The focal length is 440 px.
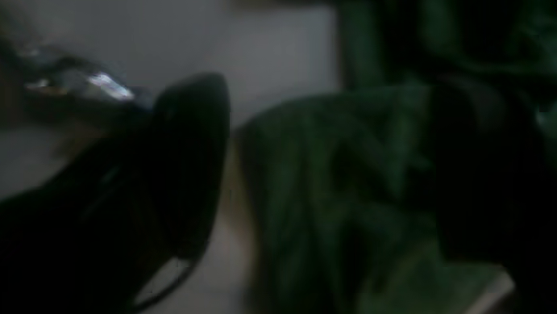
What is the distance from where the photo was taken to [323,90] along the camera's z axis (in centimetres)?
16.2

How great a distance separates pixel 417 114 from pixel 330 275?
2.73 inches

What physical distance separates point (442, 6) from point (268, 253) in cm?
12.1

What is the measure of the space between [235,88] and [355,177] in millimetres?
54

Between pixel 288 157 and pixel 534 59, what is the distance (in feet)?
0.412

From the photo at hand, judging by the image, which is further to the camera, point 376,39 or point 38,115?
point 376,39

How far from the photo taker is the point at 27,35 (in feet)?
0.415

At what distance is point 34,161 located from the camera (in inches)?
5.18

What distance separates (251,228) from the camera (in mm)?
157

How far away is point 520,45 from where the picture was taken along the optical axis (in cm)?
18.8

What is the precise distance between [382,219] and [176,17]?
0.101 m

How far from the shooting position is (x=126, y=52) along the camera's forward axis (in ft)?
0.448

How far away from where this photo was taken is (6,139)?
128mm

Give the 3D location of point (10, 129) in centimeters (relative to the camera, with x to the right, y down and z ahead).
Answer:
(-7.1, -0.8, 12.8)

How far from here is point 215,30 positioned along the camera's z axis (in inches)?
5.72

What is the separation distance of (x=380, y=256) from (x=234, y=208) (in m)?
0.057

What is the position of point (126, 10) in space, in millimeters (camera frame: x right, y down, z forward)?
(-44, -44, 135)

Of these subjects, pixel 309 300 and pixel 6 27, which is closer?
pixel 6 27

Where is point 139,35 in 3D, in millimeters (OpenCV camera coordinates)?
(-41, -37, 137)

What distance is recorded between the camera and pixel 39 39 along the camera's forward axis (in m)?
0.128
